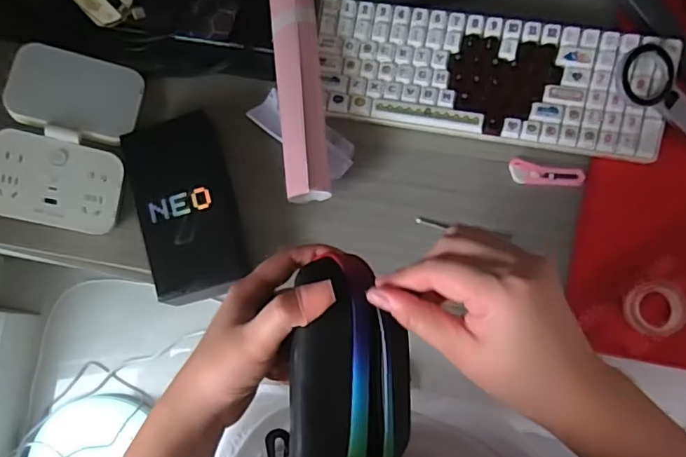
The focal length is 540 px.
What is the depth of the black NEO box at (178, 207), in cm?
57.6
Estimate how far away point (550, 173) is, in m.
0.570
